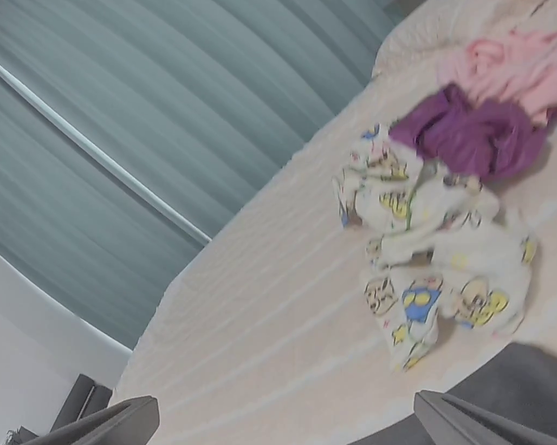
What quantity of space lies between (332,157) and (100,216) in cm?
163.7

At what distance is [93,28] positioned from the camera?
1.197 m

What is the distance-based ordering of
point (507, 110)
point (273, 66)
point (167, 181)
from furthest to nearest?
1. point (167, 181)
2. point (273, 66)
3. point (507, 110)

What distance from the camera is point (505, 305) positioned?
152 mm

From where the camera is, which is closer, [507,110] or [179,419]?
[507,110]

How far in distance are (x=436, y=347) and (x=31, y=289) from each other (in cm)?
291.8

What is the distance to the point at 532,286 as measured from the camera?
16.1 cm

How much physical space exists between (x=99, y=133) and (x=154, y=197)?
50.2cm

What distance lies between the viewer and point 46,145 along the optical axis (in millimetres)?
1473

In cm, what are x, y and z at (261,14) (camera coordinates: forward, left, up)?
(120.2, 8.0, 100.1)

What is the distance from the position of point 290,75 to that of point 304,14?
309mm

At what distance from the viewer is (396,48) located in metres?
0.838

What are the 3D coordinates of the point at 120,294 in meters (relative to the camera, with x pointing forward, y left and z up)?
(1.986, 1.252, -0.539)

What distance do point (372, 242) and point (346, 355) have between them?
5.32 inches

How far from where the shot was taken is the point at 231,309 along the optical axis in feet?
1.887

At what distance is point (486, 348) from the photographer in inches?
6.31

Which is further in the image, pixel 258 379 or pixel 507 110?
pixel 258 379

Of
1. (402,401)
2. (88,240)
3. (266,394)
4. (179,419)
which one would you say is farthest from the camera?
(88,240)

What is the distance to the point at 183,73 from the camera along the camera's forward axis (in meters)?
1.326

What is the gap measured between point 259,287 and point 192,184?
1197 millimetres

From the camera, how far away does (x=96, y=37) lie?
3.996 feet

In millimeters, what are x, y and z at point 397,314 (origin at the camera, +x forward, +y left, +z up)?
(241, -112, -84)
